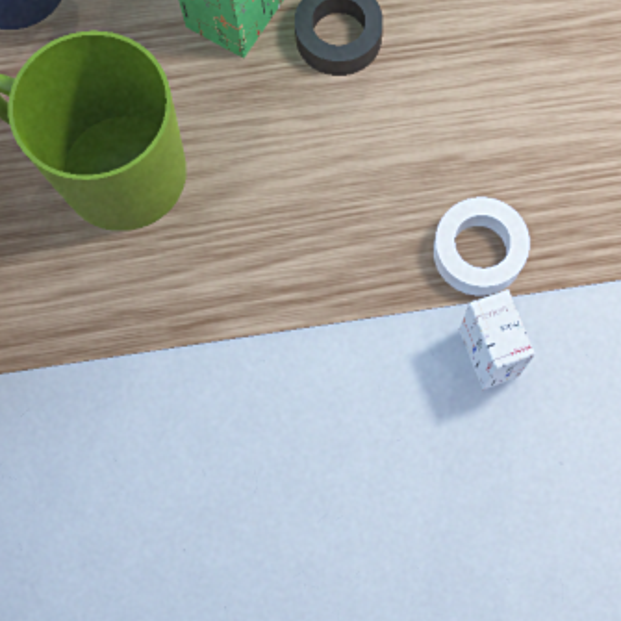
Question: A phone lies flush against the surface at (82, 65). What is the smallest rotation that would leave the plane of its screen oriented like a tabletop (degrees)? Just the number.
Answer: 87

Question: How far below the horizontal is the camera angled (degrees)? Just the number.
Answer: 75

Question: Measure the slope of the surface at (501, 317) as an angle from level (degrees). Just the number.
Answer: 0

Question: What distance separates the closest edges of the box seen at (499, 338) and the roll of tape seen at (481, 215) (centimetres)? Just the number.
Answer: 1.3

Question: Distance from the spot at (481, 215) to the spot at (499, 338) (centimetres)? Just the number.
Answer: 9.0

